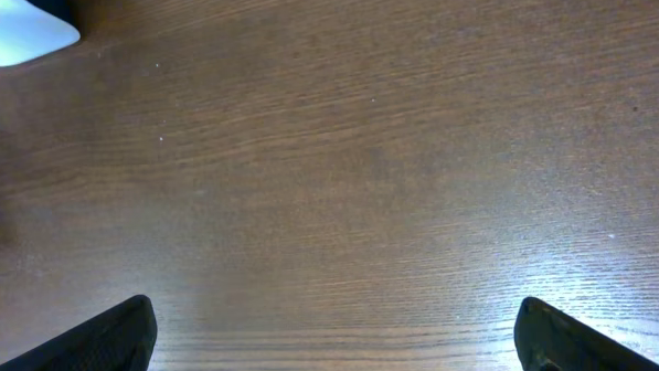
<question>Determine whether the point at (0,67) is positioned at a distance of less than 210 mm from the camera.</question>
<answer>no</answer>
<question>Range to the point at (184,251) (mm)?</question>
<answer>Depth: 289 mm.</answer>
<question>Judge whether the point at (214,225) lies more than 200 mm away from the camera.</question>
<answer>yes</answer>
